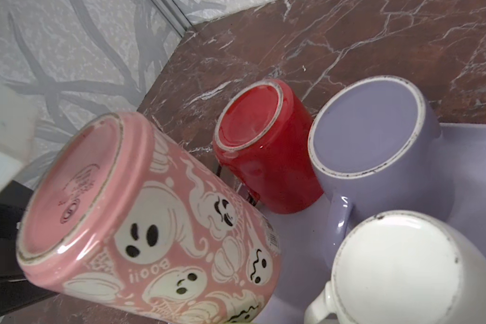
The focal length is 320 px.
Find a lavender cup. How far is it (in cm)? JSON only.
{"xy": [375, 140], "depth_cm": 18.7}
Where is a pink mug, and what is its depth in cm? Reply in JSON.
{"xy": [139, 236], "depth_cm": 12.8}
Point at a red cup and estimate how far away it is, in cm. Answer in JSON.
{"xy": [261, 132], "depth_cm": 24.9}
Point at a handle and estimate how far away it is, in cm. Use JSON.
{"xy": [340, 209], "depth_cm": 19.8}
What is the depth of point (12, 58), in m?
0.554
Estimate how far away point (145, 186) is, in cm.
12.7
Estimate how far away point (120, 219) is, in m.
0.121
